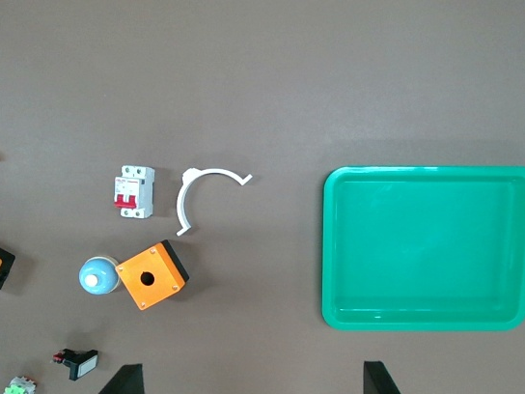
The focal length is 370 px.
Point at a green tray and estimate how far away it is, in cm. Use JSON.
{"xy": [428, 246], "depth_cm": 60.8}
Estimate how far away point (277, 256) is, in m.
0.616
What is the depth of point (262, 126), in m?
0.582
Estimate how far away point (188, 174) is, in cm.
58.4
